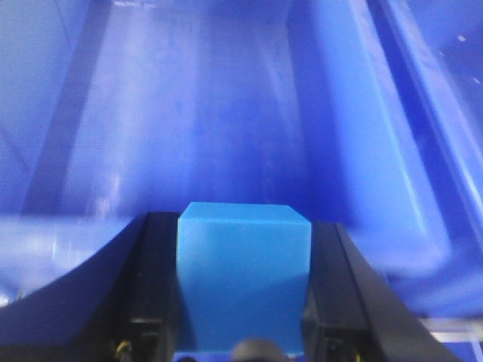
the blue block_width ... 31 mm
measured depth of the blue block ... 91 mm
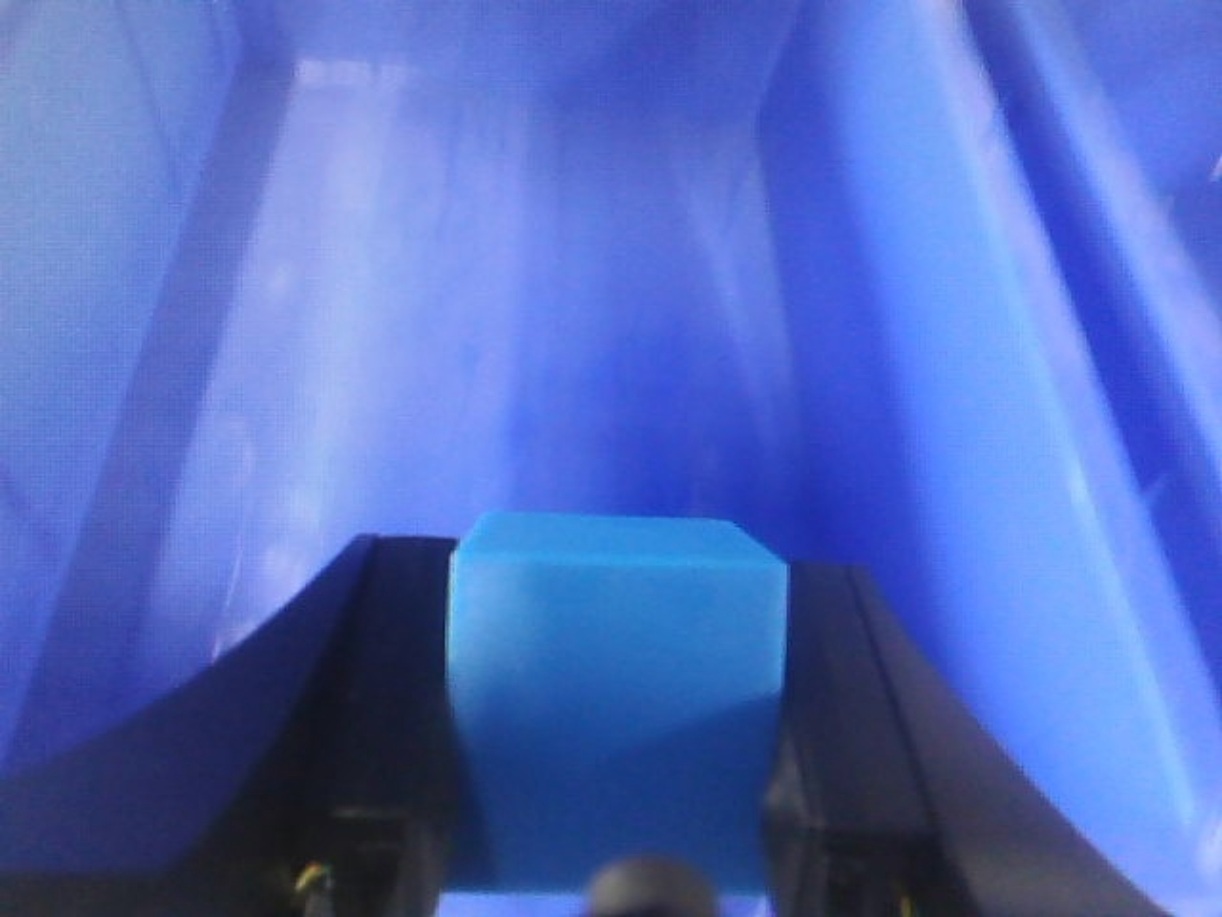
the sky-blue block_width ... 30 mm
measured depth of the sky-blue block ... 88 mm
